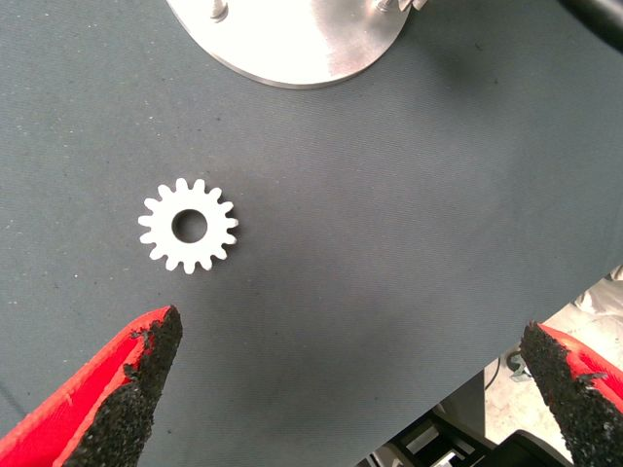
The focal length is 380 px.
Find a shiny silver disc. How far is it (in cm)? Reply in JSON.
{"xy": [297, 44], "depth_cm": 18.8}
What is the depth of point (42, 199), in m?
0.169
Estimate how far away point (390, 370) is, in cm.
21.8
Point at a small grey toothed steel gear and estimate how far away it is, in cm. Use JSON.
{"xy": [187, 198], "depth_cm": 16.3}
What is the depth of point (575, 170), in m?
0.248
